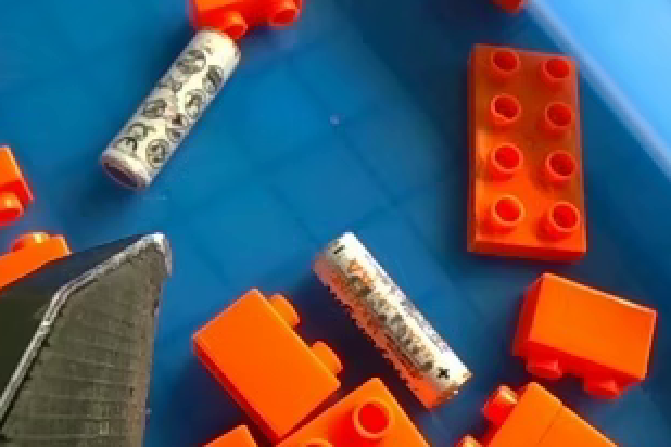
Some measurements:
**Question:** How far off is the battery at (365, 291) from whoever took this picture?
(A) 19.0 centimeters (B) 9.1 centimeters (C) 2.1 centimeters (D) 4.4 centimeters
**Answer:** (A)

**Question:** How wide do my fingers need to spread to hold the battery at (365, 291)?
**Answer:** 1.2 centimeters

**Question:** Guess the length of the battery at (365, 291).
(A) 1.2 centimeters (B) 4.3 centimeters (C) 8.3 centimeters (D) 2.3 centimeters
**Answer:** (B)

